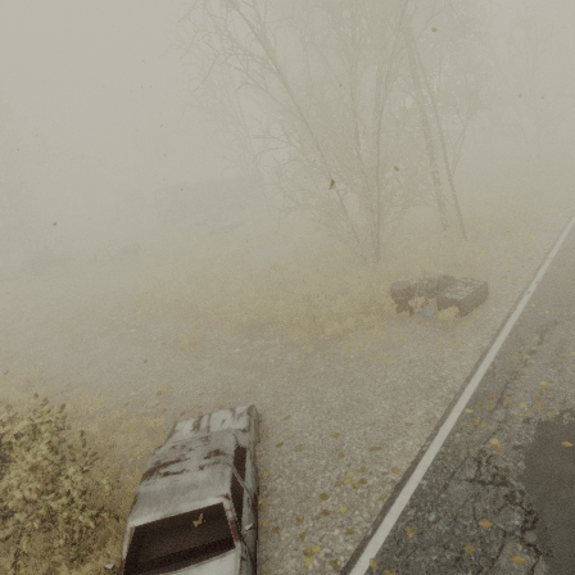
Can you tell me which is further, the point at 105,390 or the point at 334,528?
the point at 105,390

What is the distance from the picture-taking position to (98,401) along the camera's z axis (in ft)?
37.6

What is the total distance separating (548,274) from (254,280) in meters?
9.75

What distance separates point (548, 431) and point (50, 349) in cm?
1522

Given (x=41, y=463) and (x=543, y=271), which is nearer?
(x=41, y=463)

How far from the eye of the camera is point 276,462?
25.5 feet

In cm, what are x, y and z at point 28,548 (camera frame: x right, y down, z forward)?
(-381, 385, 715)

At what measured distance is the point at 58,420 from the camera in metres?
7.37

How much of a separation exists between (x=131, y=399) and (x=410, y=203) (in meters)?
10.0

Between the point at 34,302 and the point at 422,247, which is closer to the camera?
the point at 422,247

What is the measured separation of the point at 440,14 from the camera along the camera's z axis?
1790cm

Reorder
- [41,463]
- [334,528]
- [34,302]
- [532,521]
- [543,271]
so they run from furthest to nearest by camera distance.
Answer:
[34,302]
[543,271]
[41,463]
[334,528]
[532,521]

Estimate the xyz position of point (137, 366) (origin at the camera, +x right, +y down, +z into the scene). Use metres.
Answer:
(-4.24, 2.19, 12.82)

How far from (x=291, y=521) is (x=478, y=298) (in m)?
7.20

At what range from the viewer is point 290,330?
1243 cm

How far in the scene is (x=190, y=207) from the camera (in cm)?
3126

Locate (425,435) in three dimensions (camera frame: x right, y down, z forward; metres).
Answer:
(2.45, 2.57, 7.30)

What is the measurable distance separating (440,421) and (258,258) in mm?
13604

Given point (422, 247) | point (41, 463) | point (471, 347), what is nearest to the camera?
point (41, 463)

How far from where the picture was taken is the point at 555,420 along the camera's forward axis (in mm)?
6574

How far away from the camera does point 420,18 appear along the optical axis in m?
20.0

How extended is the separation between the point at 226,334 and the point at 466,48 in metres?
18.6
